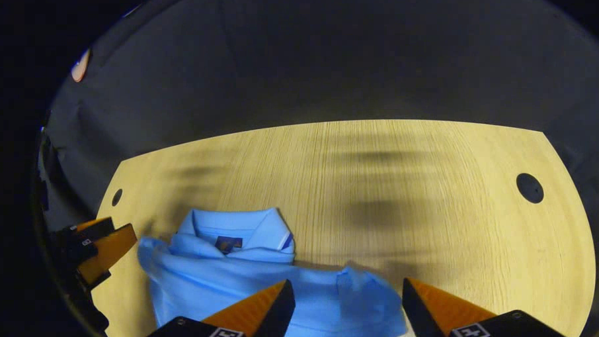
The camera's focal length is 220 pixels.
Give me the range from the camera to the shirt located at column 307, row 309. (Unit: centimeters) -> It's about 16.4 centimeters away.
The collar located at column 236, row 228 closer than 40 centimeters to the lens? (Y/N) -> Y.
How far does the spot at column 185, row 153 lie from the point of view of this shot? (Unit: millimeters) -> The camera is 420 millimeters from the spot at column 185, row 153.
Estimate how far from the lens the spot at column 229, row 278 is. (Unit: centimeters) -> Close to 20.7 centimeters.
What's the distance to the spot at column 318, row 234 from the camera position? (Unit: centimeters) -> That's 22.9 centimeters.
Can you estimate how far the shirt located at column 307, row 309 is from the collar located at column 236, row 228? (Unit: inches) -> 5.7 inches
